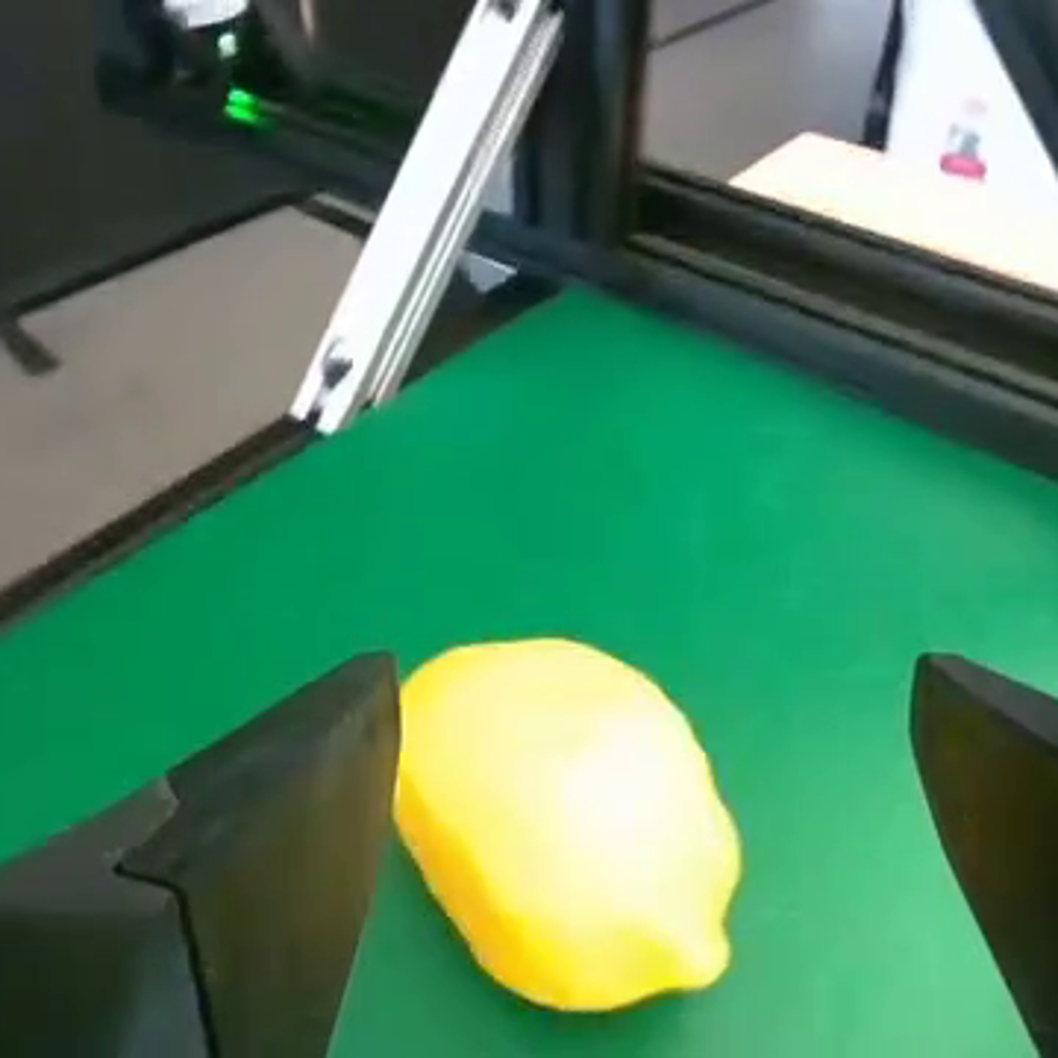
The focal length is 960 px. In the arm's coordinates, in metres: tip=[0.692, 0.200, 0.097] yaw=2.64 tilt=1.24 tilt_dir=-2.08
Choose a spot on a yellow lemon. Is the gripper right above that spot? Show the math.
Yellow lemon: at (565, 818)
Going straight down, the gripper lands at: (635, 897)
Error right in the image ≈ -0.010 m
Error up in the image ≈ 0.009 m
Image right, in the arm's axes = (cos(yaw), sin(yaw)) = (cos(2.64), sin(2.64)) = (-0.877, 0.481)
Image up, in the arm's axes = (-sin(yaw), cos(yaw)) = (-0.481, -0.877)
Move = error right × image right + error up × image up = -0.010 × (-0.877, 0.481) + 0.009 × (-0.481, -0.877) = (0.004, -0.013) m
Target = tip + move = (0.692, 0.200) + (0.004, -0.013) = (0.696, 0.187) m
Length of the move = √(0.004² + (-0.013)²) = 0.014 m
Lined up (within 0.02 m)? 0.014 < 0.02, so yes
